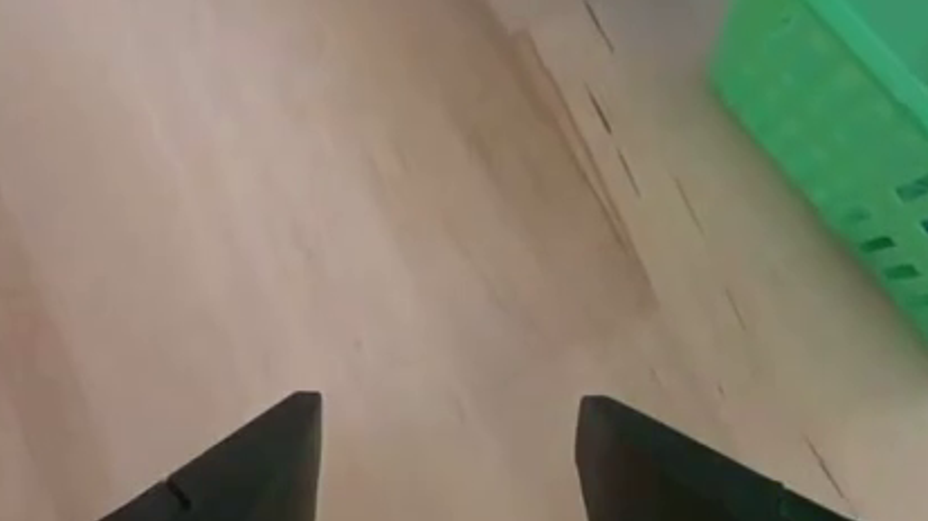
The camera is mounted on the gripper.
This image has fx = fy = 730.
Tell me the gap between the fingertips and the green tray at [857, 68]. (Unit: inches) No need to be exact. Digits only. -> 3
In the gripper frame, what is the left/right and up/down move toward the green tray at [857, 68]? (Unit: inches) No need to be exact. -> 2 to the right; 2 up
